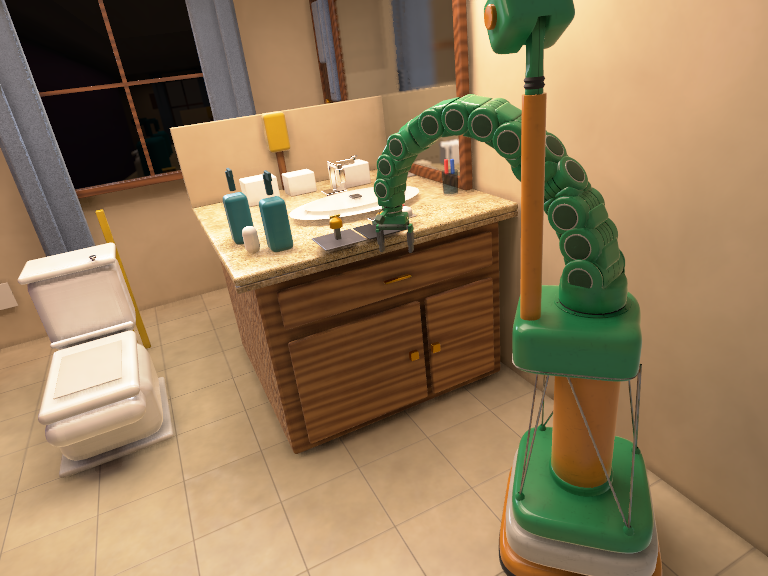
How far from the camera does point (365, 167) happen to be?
2729mm

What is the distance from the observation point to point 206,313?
3575 mm

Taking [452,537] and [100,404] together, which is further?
[100,404]

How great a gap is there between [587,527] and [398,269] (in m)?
1.10

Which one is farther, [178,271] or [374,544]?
[178,271]

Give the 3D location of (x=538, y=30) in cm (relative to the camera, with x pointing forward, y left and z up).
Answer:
(102.7, -31.3, 52.2)

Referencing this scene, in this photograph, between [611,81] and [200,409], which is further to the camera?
[200,409]

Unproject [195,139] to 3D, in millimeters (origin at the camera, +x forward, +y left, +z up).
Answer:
(2596, 965, 761)

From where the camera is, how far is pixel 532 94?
108.0 cm

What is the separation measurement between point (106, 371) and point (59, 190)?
1487mm

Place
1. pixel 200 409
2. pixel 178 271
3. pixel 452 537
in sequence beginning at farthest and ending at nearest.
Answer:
1. pixel 178 271
2. pixel 200 409
3. pixel 452 537

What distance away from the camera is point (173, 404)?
2.63 metres

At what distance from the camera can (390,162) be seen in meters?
1.55

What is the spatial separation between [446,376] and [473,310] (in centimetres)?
33.7

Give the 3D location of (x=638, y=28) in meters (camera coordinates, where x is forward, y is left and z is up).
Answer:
(1.467, -0.737, 0.751)

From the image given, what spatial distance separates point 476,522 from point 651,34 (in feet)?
5.39

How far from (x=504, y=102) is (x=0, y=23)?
288.9 cm

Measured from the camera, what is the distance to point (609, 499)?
1460 millimetres

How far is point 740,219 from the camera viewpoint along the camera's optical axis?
4.454 feet

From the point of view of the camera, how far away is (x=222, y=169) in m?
2.70

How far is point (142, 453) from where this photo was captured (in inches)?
90.95

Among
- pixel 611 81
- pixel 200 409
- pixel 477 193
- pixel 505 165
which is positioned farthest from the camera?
pixel 200 409

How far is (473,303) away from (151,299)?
2575mm
